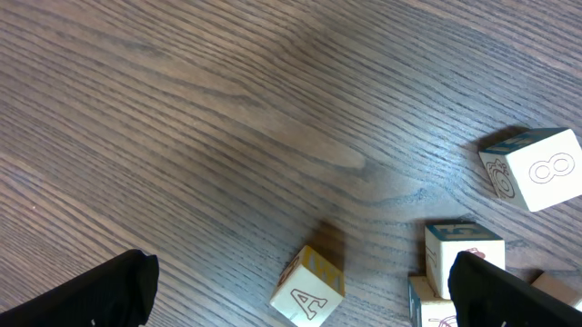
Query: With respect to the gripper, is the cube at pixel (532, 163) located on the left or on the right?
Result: Right, no doubt.
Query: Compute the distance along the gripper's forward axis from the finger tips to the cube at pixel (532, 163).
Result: About 5.3 cm along the axis.
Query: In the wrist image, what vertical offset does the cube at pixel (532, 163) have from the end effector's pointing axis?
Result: Shift 1.2 cm up to line up.
